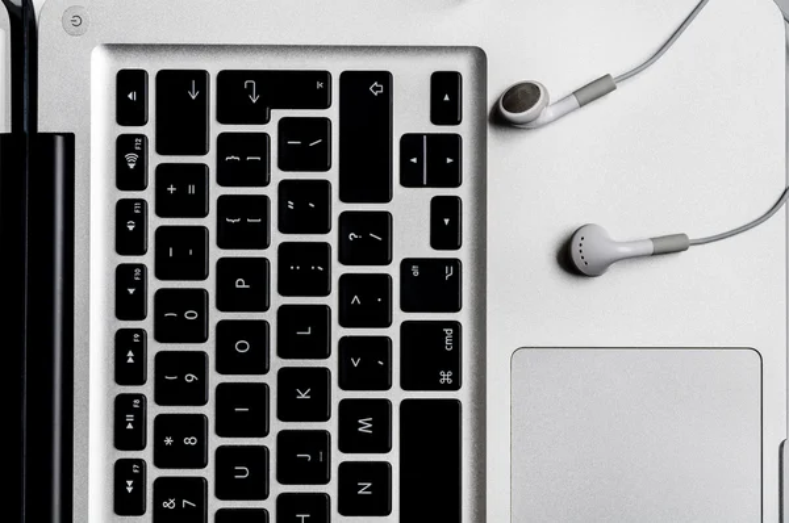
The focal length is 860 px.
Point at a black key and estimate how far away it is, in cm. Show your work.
Pixel: (366, 137)
Endpoints: (366, 71), (366, 203)
Span in pixels = 203 - 71 = 132 px
Real span ≈ 4.0 cm
Distance from the camera = focal length · real span / span in pixels = 860 · 4.0 / 132 = 26.1 cm
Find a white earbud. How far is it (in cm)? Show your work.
Pixel: (613, 251)
Endpoints: (570, 252), (689, 243)
Span in pixels = √((689 - 570)² + (252 - 243)²) = 119 px
Real span ≈ 3.6 cm
Distance from the camera = focal length · real span / span in pixels = 860 · 3.6 / 119 = 26.0 cm
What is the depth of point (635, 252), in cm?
25.7
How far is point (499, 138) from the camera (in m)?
0.263
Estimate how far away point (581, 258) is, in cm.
25.7
